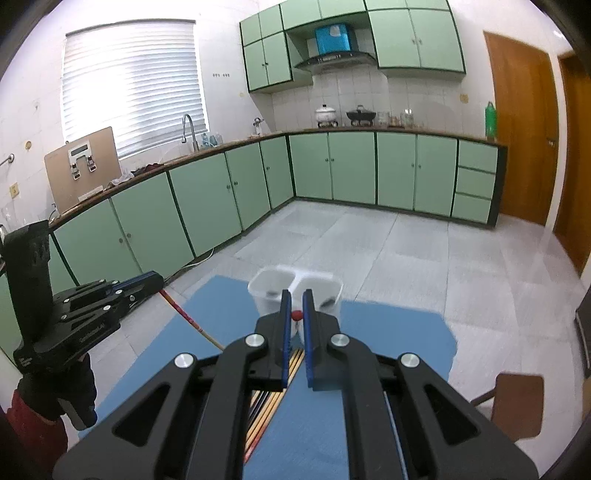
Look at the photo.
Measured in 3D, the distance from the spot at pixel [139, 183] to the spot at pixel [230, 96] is 1.58 m.
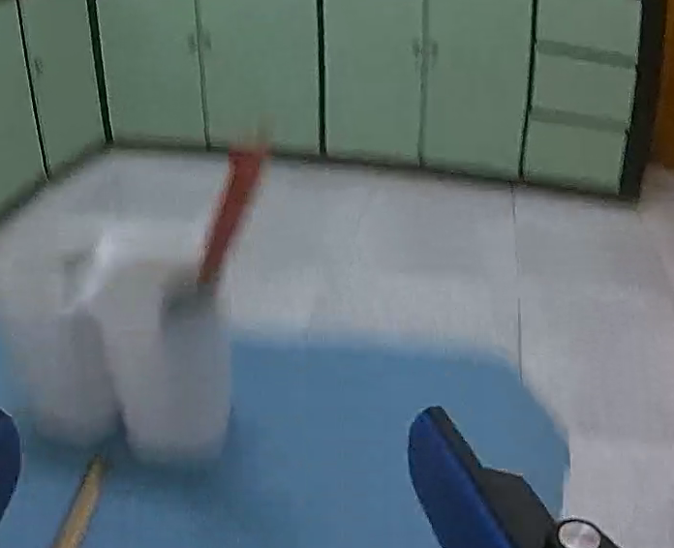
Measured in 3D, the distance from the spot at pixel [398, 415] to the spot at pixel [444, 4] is 1.72 m.
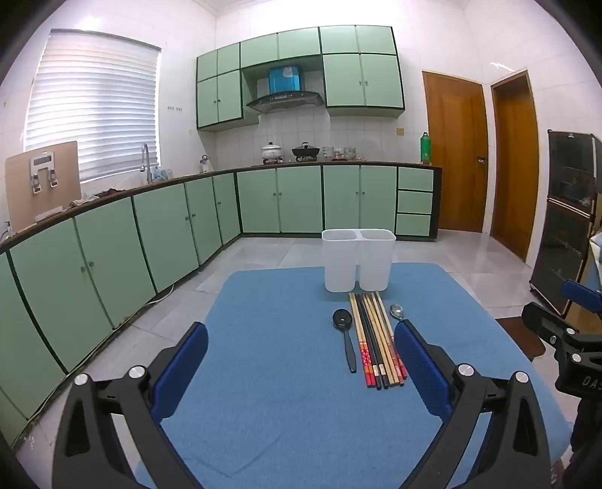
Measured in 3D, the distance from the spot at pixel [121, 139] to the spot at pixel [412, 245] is 2.85 m.
